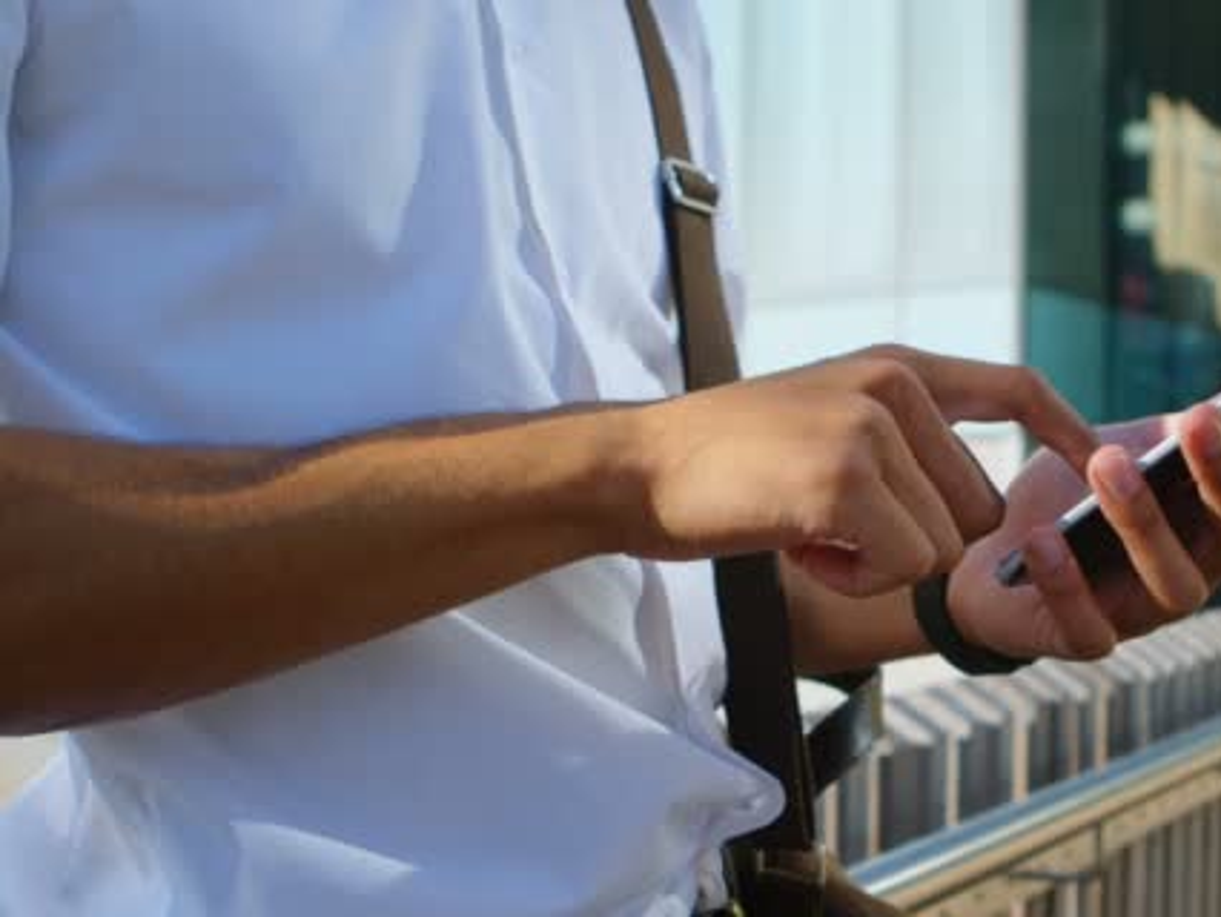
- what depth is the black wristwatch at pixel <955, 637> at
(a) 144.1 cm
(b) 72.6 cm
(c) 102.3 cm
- c
